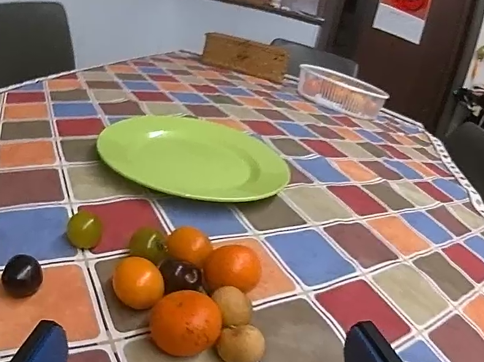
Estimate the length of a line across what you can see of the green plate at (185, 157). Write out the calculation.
Actual span ≈ 21.7 cm
Edge pixels: (96, 142), (289, 174)
Span in the image = sqrt((289 - 96)^2 + (174 - 142)^2) = 196 px
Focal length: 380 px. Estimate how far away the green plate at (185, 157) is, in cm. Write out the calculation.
Distance from the camera = focal length * actual span / span in the image = 380 * 21.7 / 196 = 42.1 cm
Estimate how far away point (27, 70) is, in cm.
104.5
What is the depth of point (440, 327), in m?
0.273
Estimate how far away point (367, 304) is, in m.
0.283
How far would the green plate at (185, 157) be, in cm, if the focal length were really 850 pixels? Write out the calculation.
Distance from the camera = focal length * actual span / span in the image = 850 * 21.7 / 196 = 94.1 cm
